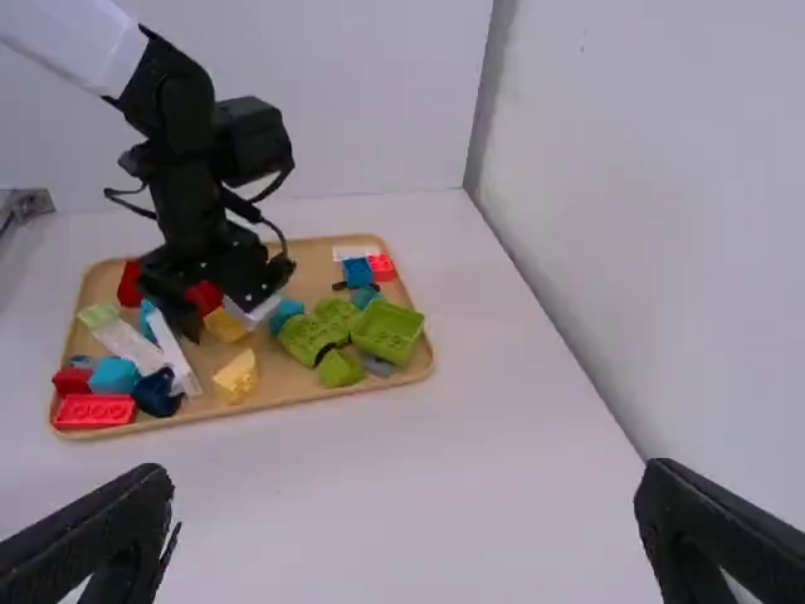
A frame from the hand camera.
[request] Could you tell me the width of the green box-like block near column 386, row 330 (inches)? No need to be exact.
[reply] 3 inches
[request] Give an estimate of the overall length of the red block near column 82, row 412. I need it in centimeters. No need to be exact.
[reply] 7 centimeters or so.
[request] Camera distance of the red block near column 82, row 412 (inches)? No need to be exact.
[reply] Around 18 inches.
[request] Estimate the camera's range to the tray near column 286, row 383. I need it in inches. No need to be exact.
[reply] 20 inches.
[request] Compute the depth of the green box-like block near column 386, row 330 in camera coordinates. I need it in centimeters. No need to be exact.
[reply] Its depth is about 54 centimeters.
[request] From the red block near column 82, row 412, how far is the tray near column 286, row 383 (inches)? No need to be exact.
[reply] My estimate is 7 inches.
